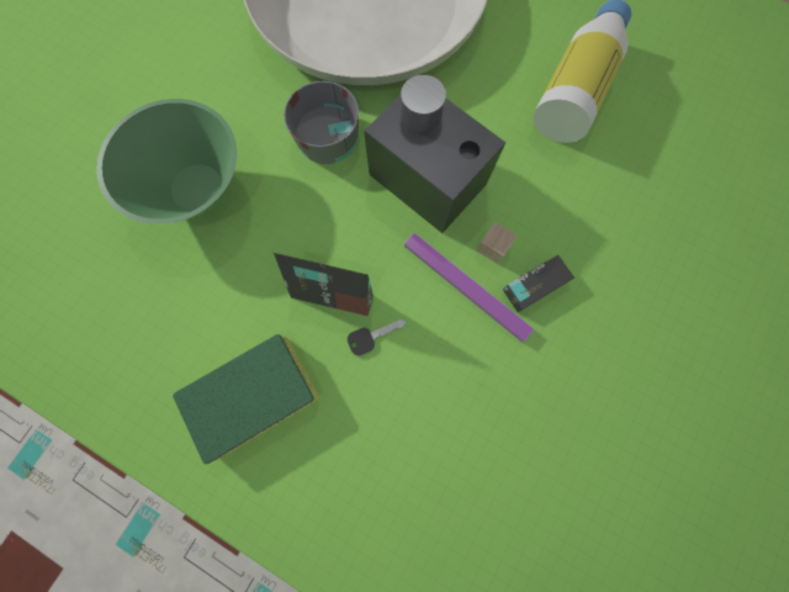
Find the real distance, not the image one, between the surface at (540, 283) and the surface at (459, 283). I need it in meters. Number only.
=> 0.066
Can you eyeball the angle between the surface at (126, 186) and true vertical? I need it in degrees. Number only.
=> 31
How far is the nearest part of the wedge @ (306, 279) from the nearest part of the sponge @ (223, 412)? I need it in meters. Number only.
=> 0.033
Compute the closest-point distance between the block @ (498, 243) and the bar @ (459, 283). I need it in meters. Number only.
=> 0.025
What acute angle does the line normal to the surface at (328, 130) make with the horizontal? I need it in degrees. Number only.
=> 90
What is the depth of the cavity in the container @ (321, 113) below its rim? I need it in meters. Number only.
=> 0.027
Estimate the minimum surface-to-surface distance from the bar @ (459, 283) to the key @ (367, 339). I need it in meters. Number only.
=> 0.050
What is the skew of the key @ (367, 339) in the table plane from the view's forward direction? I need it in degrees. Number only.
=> 66
